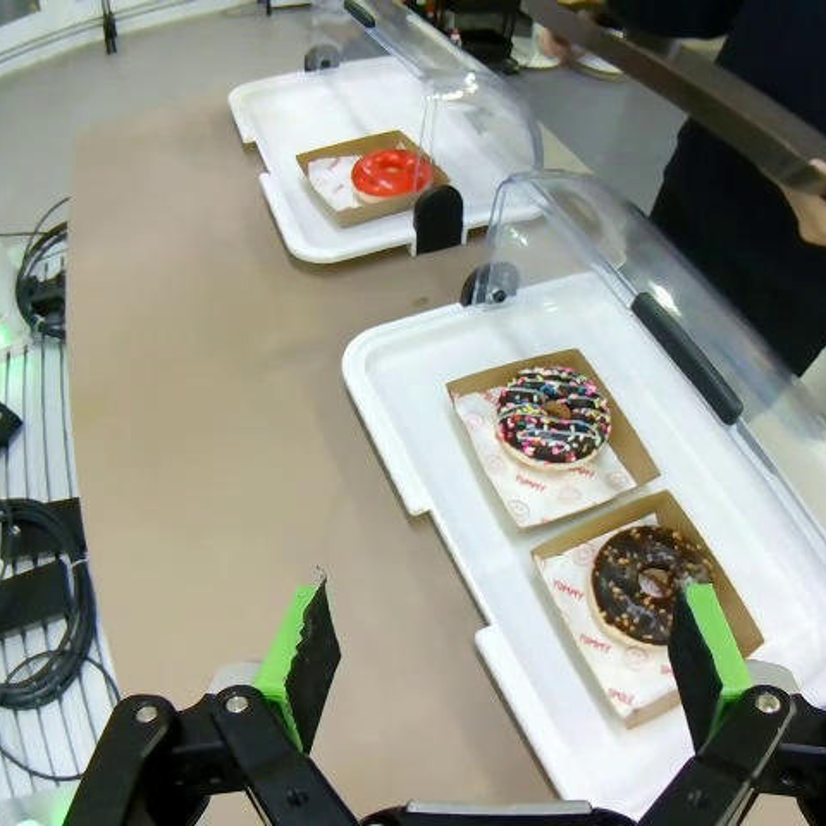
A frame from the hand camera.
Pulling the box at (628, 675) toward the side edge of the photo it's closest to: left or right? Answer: Right.
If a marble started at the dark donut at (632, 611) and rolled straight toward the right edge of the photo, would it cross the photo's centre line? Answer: No.
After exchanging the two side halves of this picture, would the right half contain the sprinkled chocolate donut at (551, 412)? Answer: No.
